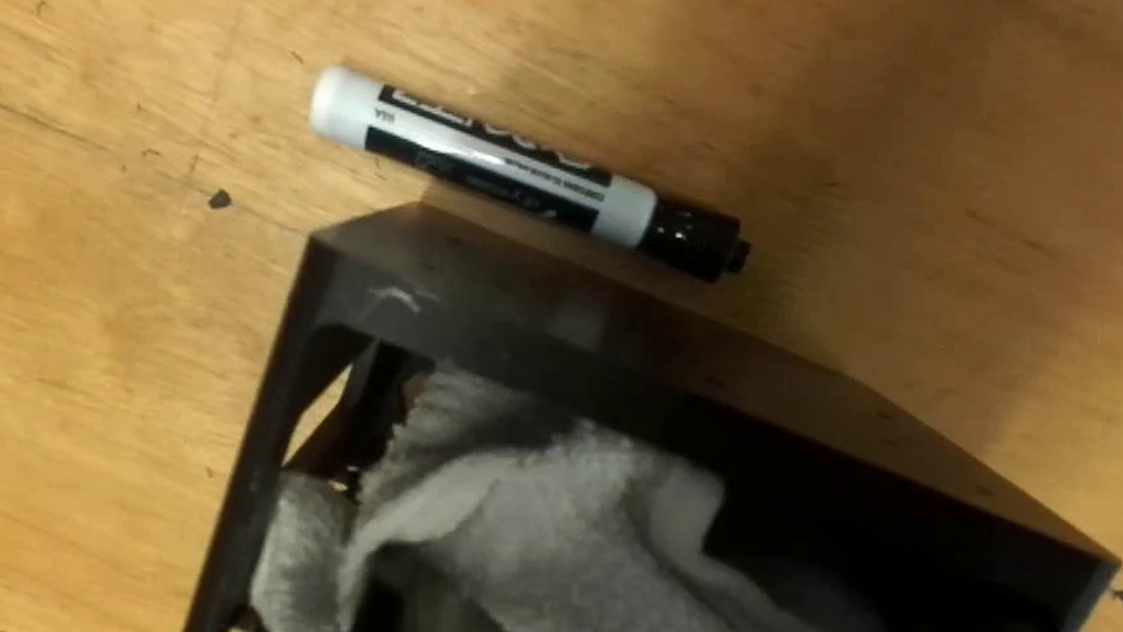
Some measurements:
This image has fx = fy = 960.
**Whats the length of the black-and-white marker
Roughly is fine. Spell it out.**
Twelve centimetres

**Is the black-and-white marker small enough across to fit a 4 centimetres opening? Return a boolean.**
True

